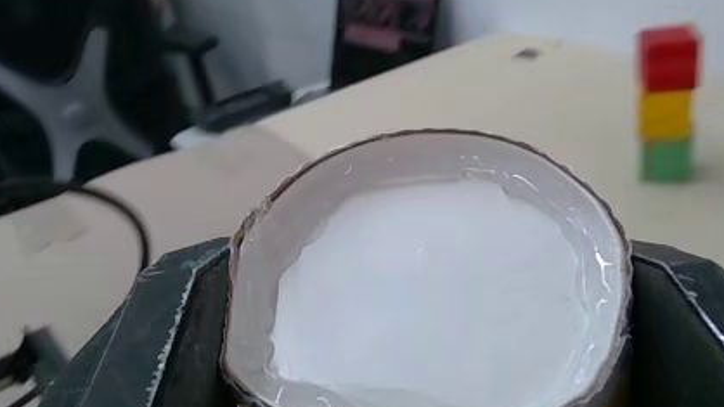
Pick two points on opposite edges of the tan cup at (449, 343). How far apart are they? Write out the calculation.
True size ≈ 4.7 cm
Opposite edges: (227, 331), (621, 354)
Size in pixels = sqrt((621 - 227)^2 + (354 - 331)^2) = 395 px
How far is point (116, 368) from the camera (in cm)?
6.4
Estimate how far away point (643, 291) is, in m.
0.083
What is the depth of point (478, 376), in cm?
8.0
